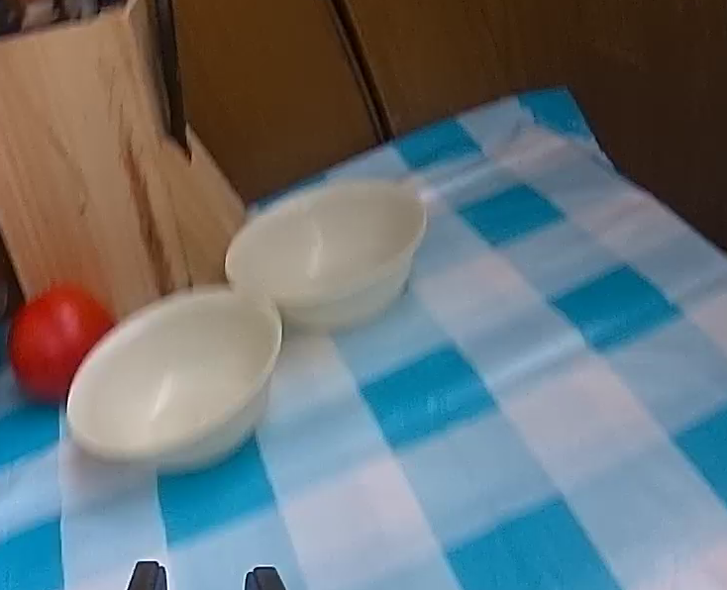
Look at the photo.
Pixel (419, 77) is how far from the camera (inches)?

Approximately 20.9 in

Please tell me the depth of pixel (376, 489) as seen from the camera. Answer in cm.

Approximately 31.4 cm

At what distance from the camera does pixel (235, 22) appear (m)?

Approximately 0.472 m

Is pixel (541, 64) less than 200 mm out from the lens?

Nope

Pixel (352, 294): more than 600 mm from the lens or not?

Nope

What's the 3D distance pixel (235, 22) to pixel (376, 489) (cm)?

Approximately 32.3 cm

